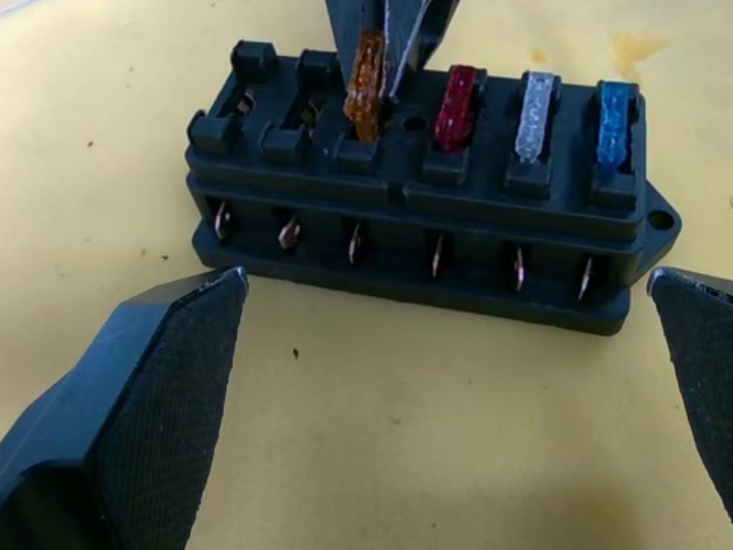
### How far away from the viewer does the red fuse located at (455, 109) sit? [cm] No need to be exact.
approximately 11 centimeters

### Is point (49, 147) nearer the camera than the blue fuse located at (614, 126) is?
no

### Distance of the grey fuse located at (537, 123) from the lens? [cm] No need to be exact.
approximately 11 centimeters

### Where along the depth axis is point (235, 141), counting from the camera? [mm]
approximately 123 millimeters

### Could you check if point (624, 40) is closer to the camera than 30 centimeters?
yes

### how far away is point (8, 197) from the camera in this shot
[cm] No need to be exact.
approximately 16 centimeters

